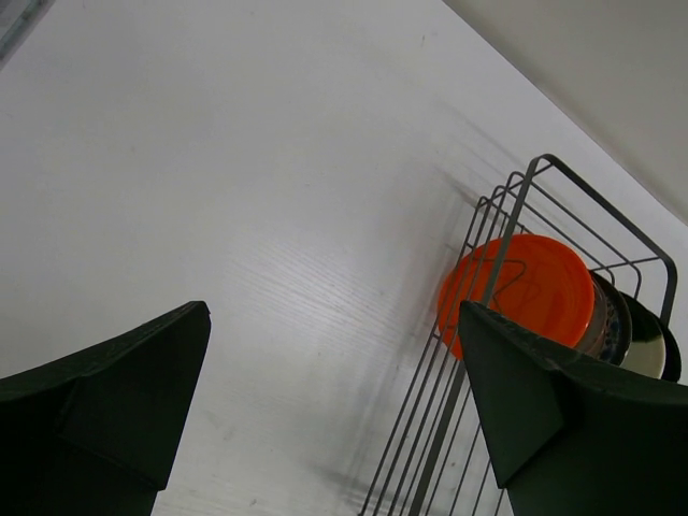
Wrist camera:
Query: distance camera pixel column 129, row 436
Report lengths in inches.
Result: 3.8 in
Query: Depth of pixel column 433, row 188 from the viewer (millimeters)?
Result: 479 mm
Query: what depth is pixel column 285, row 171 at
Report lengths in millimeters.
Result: 403 mm
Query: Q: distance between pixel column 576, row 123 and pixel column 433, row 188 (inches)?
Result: 11.3 in
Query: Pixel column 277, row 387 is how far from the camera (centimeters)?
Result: 38.4 cm
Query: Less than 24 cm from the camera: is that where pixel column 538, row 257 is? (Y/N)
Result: N
